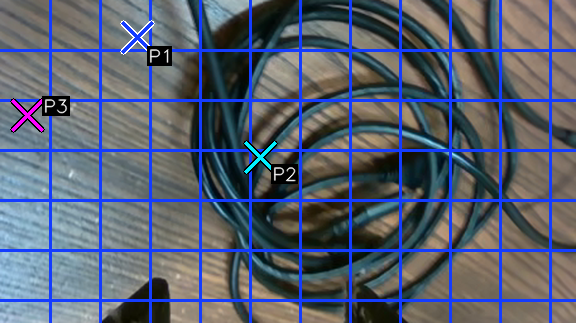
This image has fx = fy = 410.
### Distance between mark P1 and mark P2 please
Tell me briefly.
Approximately 61 mm.

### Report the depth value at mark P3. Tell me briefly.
120 mm or so.

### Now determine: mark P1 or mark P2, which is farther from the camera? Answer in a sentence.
I'd go with mark P2.

